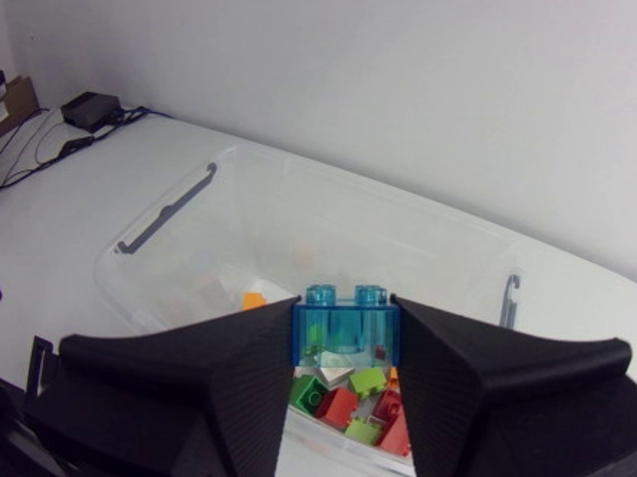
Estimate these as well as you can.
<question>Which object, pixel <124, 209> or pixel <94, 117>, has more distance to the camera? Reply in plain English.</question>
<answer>Probably pixel <94, 117>.</answer>
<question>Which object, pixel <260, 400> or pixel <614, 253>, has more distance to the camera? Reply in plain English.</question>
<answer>Probably pixel <614, 253>.</answer>
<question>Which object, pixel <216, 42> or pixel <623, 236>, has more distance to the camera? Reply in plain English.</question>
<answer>Probably pixel <216, 42>.</answer>
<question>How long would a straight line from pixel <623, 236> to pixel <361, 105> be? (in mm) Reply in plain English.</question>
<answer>roughly 501 millimeters</answer>
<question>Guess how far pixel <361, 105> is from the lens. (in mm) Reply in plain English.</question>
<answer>481 millimeters or so.</answer>
